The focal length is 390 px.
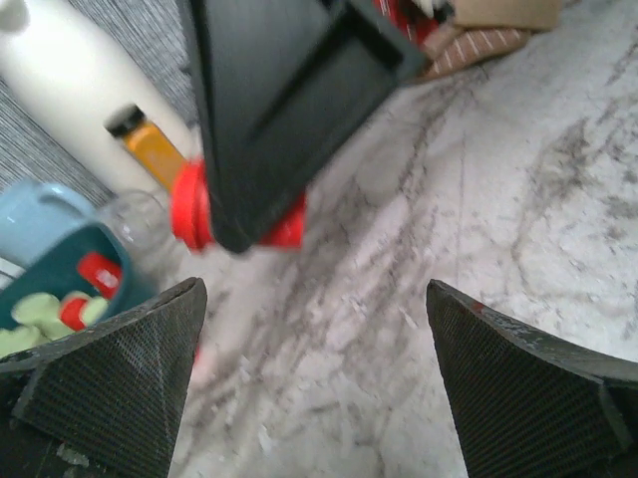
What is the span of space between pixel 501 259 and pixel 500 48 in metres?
0.247

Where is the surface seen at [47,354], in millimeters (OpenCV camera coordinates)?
(-54, 22, 76)

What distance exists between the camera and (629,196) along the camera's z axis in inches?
9.37

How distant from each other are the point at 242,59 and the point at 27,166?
0.573m

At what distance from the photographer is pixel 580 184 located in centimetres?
25.7

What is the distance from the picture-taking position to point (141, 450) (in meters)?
0.097

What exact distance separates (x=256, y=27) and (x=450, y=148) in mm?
261

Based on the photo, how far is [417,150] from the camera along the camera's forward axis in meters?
0.346

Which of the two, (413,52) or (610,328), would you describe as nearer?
(413,52)

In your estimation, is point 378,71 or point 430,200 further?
point 430,200

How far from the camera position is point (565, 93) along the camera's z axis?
315mm

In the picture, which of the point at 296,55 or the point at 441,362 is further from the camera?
the point at 441,362

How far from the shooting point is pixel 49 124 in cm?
43.5

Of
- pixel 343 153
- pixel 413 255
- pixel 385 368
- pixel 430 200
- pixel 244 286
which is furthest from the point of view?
pixel 343 153

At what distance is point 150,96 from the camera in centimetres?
46.8

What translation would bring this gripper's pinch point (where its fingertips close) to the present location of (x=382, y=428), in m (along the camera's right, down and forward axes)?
(0.041, 0.086, 0.063)

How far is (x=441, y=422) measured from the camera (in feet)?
0.666

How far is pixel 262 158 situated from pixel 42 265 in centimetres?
36.5

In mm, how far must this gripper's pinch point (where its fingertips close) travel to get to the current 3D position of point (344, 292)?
136

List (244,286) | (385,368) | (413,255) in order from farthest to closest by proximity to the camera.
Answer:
(244,286) > (413,255) > (385,368)

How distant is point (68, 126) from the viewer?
16.99 inches

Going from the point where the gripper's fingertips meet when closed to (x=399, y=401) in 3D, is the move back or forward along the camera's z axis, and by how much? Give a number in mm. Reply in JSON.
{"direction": "forward", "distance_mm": 69}

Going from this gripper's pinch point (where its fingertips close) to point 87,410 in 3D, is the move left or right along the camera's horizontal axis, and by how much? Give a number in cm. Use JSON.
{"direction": "left", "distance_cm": 3.8}

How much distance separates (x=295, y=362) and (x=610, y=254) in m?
0.201

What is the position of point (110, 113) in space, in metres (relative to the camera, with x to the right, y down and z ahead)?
(-0.234, -0.143, 0.433)

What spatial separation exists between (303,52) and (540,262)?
20.1 centimetres

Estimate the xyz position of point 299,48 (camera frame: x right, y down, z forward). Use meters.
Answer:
(-0.005, -0.052, 0.104)
